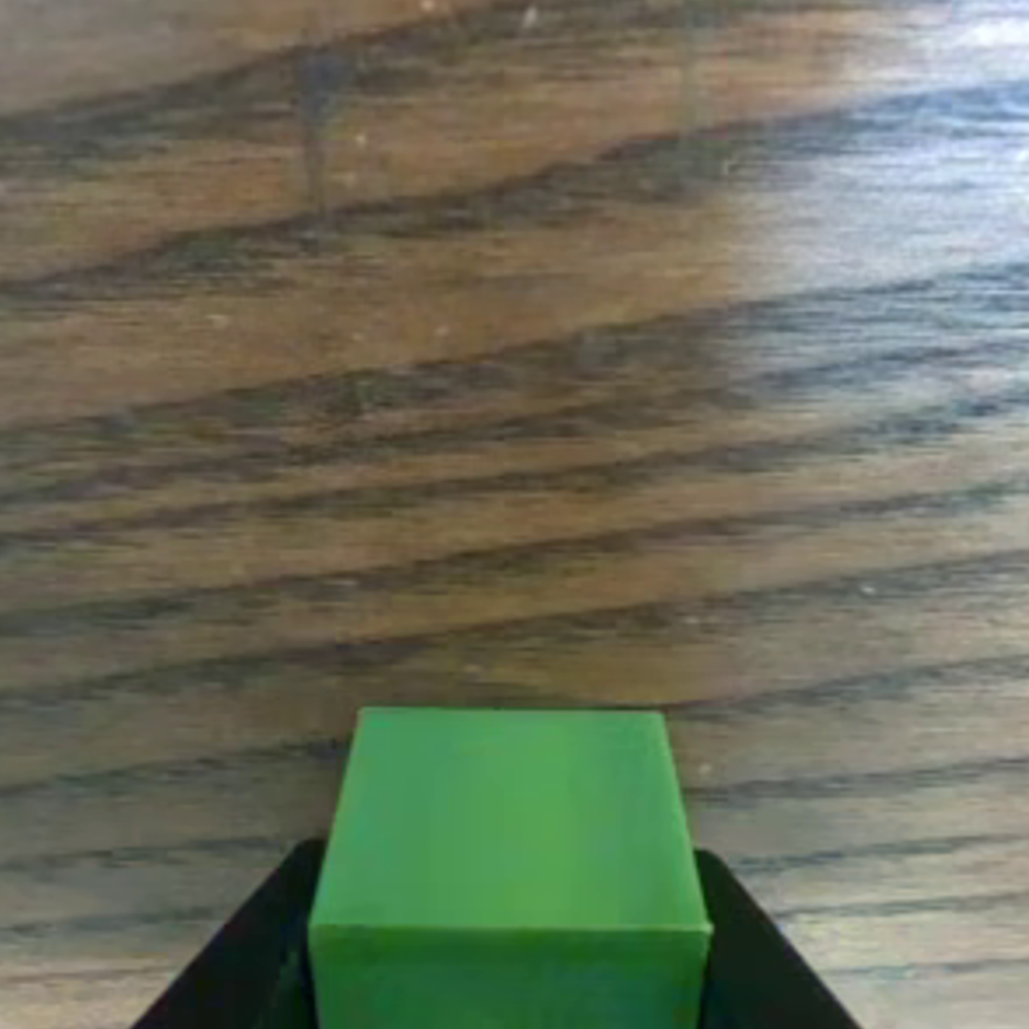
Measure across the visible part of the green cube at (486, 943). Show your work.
Actual size ≈ 2.6 cm
Edges: (313, 943), (705, 943)
Apparent size = 705 - 313 = 392 px
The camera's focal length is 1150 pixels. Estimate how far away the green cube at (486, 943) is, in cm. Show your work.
Distance from the camera = focal length · actual size / apparent size = 1150 · 2.6 / 392 = 7.6 cm
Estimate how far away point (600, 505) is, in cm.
9.0
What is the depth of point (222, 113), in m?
0.079
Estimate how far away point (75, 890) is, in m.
0.105
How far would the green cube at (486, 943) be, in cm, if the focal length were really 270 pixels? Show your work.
Distance from the camera = focal length · actual size / apparent size = 270 · 2.6 / 392 = 1.8 cm
